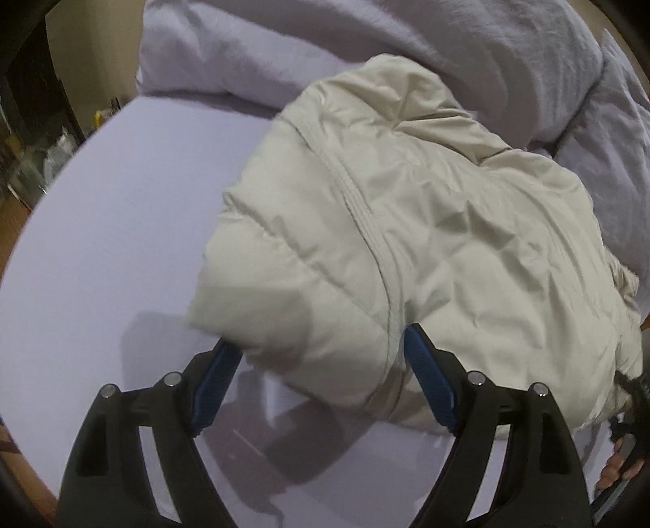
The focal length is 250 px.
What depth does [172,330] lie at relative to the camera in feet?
0.39

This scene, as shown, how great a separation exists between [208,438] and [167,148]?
22.5 centimetres

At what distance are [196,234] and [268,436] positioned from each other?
0.416 feet

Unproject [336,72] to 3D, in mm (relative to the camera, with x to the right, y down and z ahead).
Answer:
(11, -166, 169)

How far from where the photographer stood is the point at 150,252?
135mm

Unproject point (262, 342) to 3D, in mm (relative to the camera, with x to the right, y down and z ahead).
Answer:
(-24, 30, 93)

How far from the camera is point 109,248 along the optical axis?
0.13 meters

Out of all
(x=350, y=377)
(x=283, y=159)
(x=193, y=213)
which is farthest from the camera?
(x=193, y=213)

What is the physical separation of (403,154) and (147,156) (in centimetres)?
21.4

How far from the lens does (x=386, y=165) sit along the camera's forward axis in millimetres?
140

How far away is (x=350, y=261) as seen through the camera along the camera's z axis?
4.27 inches

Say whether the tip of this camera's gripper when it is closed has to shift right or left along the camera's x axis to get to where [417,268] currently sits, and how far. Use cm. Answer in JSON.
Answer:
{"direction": "right", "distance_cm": 4.8}

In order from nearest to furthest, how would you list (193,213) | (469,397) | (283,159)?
(469,397) < (283,159) < (193,213)

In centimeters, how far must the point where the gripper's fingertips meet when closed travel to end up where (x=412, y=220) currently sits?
7.8

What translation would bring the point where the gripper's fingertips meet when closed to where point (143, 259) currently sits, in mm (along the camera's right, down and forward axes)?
(-116, -38, 1)

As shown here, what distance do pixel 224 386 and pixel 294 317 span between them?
39mm

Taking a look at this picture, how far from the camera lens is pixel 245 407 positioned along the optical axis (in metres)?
0.11

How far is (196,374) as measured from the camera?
0.235ft

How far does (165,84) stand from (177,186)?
0.22 metres

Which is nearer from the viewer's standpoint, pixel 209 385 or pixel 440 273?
pixel 209 385

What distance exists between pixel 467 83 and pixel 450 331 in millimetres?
218

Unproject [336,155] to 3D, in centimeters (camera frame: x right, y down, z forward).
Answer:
(0.8, -6.4, 13.6)

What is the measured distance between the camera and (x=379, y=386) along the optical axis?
0.10 metres

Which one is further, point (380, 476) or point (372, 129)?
point (372, 129)

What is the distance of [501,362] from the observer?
4.20 inches

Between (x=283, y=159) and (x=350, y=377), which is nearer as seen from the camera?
(x=350, y=377)

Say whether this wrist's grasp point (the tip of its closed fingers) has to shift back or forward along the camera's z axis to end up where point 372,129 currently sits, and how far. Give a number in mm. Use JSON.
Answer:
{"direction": "forward", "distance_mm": 26}
